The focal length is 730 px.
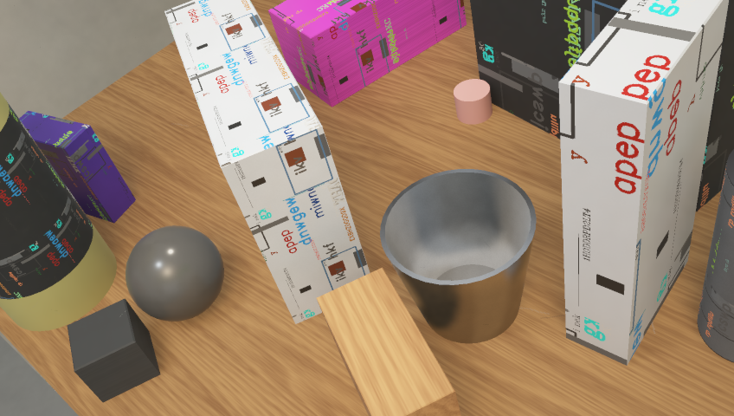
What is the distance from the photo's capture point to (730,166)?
1.120 feet

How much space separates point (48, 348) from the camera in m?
0.530

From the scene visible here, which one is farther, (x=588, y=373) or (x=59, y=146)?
(x=59, y=146)

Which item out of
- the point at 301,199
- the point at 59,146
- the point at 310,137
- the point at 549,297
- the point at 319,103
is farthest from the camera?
the point at 319,103

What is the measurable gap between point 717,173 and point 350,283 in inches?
10.14

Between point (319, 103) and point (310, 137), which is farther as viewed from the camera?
point (319, 103)

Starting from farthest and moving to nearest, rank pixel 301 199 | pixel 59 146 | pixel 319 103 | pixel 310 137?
pixel 319 103 > pixel 59 146 > pixel 301 199 > pixel 310 137

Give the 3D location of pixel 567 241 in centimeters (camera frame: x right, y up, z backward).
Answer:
(10.5, -1.7, -38.1)

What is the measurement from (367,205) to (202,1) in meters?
0.195

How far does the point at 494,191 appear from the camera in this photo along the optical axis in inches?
17.78

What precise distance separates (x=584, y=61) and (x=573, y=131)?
1.22 inches

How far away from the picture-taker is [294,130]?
0.402 metres

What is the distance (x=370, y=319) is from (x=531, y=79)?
0.822 feet

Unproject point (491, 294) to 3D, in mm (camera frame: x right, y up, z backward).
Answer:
(70, -48, -409)

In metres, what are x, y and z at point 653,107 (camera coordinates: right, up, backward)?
(0.118, 0.041, -0.298)

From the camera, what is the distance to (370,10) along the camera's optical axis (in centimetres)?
63.0

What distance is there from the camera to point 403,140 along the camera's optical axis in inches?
23.92

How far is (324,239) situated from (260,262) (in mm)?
106

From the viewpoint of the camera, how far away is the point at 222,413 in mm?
460

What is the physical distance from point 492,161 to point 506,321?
0.522 feet

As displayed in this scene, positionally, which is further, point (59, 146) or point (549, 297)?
point (59, 146)

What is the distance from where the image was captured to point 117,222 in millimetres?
612

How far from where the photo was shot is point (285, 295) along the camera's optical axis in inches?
18.71
